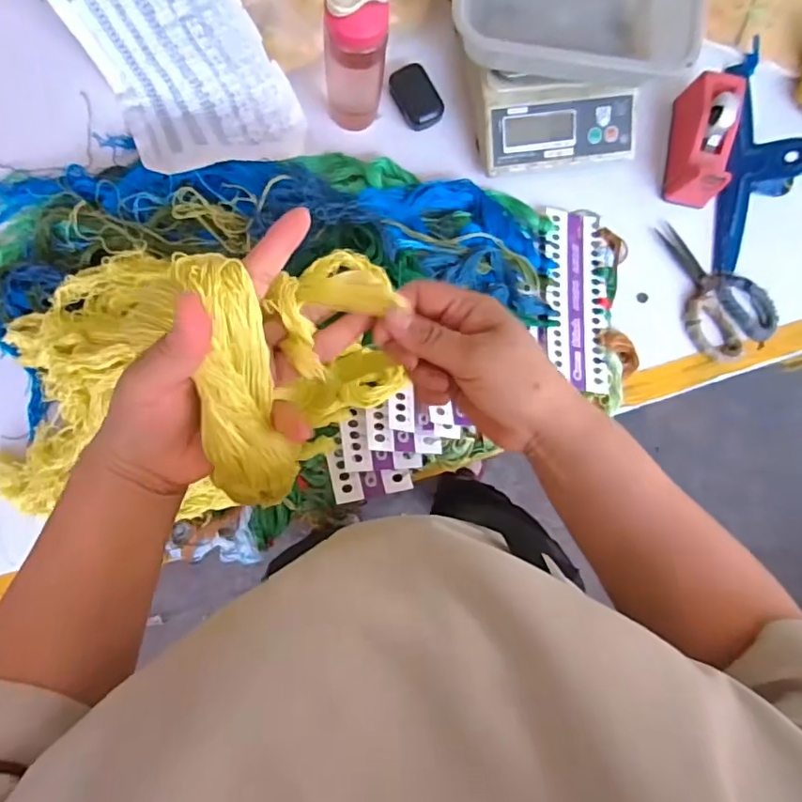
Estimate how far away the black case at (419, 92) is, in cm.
70.2
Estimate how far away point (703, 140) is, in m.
0.68
